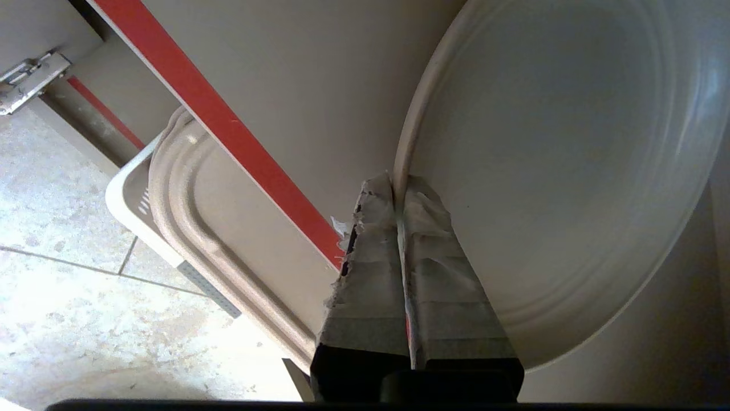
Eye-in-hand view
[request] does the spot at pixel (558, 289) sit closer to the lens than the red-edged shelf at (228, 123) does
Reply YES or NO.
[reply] NO.
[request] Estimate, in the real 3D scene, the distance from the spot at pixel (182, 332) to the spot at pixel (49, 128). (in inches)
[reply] Close to 14.0 in.
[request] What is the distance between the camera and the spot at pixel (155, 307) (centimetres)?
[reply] It's 58.8 cm away.
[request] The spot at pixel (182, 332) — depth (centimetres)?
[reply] Estimated at 61.6 cm.
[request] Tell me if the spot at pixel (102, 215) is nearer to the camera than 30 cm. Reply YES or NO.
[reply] NO.
